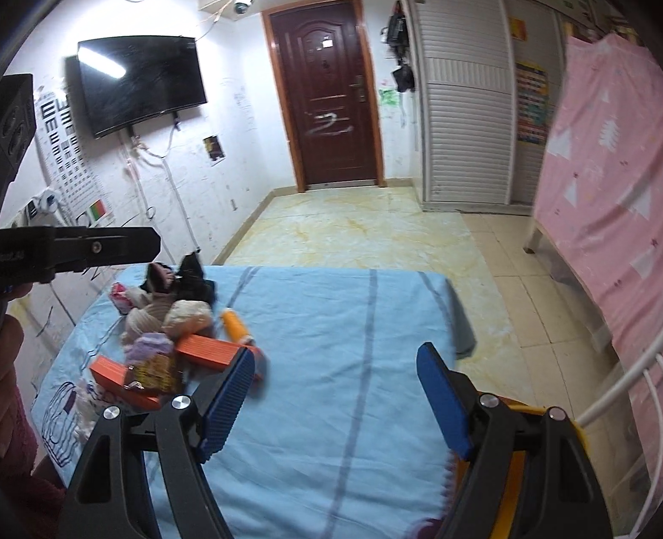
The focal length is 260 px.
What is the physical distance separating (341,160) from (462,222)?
1.339 metres

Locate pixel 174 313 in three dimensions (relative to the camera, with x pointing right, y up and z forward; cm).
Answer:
(-16.2, -4.3, 23.2)

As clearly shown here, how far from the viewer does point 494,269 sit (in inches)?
53.15

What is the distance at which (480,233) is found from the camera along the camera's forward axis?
5.443 feet

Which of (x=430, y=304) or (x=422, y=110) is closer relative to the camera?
(x=430, y=304)

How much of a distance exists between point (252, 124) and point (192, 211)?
128.4cm

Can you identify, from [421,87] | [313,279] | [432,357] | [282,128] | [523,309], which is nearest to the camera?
[432,357]

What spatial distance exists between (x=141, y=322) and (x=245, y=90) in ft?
8.427

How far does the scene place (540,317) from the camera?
3.323ft

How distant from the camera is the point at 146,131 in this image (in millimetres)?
991

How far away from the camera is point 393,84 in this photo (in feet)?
6.121

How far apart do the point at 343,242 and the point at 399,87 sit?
1246mm

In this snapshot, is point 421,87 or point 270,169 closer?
point 421,87

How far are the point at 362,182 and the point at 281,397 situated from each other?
260.9 cm

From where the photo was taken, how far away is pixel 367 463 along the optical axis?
0.470 ft

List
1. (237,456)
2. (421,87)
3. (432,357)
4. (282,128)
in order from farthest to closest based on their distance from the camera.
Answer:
(282,128)
(421,87)
(237,456)
(432,357)

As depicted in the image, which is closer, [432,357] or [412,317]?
[432,357]

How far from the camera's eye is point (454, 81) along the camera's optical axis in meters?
1.312

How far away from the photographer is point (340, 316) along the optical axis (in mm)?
258

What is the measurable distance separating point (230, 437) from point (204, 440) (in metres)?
0.143

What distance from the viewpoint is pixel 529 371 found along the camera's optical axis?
0.821 meters

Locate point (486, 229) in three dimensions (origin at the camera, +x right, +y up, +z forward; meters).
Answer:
(1.154, 0.313, 1.693)

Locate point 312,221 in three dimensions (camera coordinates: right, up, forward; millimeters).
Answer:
(-158, 396, 2120)
